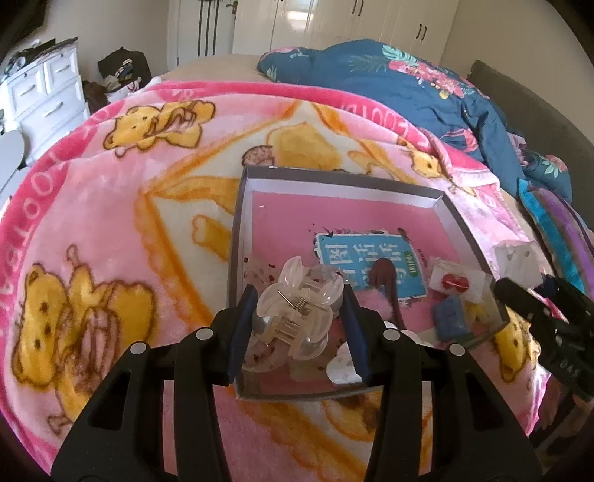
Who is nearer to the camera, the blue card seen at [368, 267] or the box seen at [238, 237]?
the box
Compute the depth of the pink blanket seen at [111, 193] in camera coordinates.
~22.3 centimetres
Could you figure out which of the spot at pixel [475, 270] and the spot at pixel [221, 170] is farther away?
the spot at pixel [221, 170]
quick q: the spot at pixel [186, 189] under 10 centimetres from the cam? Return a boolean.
false
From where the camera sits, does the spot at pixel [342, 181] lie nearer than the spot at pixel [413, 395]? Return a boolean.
false
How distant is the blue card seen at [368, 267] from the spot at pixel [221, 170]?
~22.1 centimetres
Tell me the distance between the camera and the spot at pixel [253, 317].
~9.6 centimetres
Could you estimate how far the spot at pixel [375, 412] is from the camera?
~13.8 centimetres
